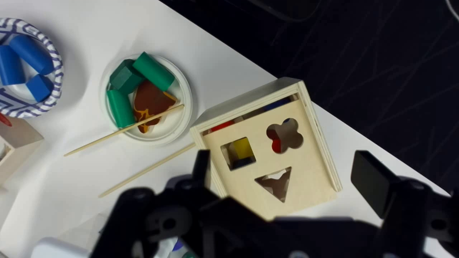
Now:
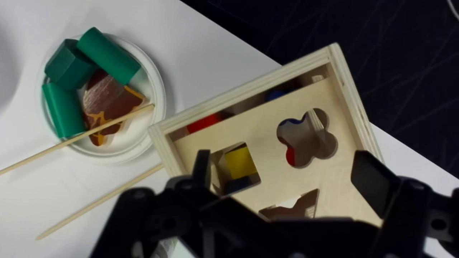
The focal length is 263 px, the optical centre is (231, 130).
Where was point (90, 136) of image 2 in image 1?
[138, 126]
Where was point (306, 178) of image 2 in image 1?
[284, 160]
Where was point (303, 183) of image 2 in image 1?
[282, 163]
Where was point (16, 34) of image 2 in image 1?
[84, 52]
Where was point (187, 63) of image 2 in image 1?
[207, 74]
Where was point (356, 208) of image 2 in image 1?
[314, 178]
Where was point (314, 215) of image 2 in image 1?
[289, 184]
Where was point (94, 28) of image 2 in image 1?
[144, 52]
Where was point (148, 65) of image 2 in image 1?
[179, 76]
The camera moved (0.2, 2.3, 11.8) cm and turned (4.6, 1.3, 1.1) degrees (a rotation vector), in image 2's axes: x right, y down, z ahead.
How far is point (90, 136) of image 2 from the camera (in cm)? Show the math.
In image 1: (138, 126)
Lens distortion: small
Without the rotation = (138, 126) rotated by (-4.6, -1.3, -1.1) degrees = (131, 149)
Shift in x = 131 - 90 = 41 px
Pixels from centre = 131 - 231 = -100 px
Depth = (focal length * move right - pixels from centre * move ahead) / shift = (263 * 0.2 - (-100) * 11.8) / 41 = (52.6 - (-1180)) / 41 = 1232.6 / 41 = 30.1 cm
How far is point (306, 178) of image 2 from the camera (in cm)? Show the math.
In image 1: (284, 160)
Lens distortion: small
Without the rotation = (284, 160) rotated by (-4.6, -1.3, -1.1) degrees = (279, 180)
Shift in x = 279 - 306 = -27 px
Pixels from centre = 279 - 231 = 48 px
Depth = (focal length * move right - pixels from centre * move ahead) / shift = (263 * 0.2 - 48 * 11.8) / (-27) = (52.6 - 566.4) / (-27) = -513.8 / (-27) = 19.0 cm
